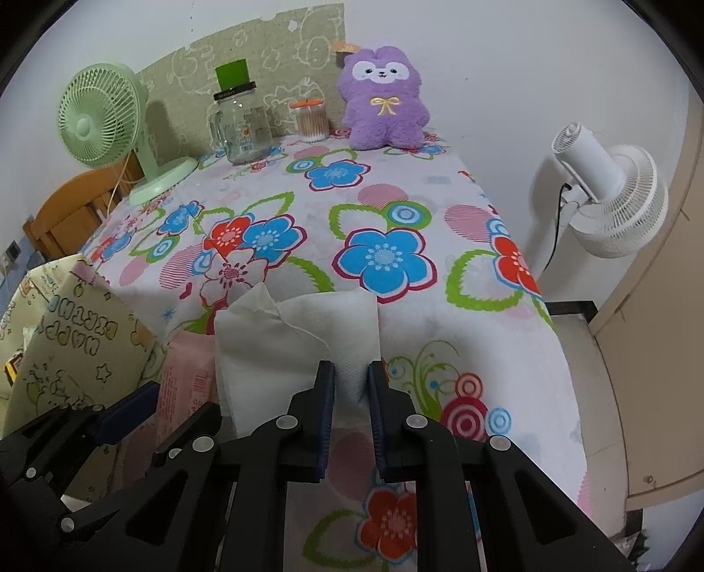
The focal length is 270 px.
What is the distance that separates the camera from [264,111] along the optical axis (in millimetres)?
360

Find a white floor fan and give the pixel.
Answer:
(612, 194)

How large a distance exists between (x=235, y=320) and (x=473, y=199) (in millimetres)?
268

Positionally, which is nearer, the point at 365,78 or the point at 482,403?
the point at 482,403

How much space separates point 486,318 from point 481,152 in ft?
1.656

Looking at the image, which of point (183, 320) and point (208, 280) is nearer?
point (183, 320)

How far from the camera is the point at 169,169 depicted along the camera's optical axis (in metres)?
0.426

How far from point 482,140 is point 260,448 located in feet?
2.090

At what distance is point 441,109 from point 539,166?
28.5 cm

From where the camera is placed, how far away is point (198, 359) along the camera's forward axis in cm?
13.8

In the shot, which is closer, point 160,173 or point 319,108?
point 319,108

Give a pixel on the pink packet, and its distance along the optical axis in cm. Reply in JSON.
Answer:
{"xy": [185, 383], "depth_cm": 13.0}

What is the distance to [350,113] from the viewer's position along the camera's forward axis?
0.348 meters

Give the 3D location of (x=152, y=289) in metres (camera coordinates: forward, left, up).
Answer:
(0.222, 0.200, 0.013)

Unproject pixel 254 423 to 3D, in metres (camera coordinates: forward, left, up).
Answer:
(0.107, 0.043, -0.054)

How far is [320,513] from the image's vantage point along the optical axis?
10.5 centimetres

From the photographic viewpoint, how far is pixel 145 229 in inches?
12.29

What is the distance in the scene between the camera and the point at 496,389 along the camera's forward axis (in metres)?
0.137

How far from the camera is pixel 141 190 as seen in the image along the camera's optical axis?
0.387 m

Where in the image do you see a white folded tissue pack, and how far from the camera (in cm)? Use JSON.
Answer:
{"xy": [291, 348], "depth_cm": 12.3}
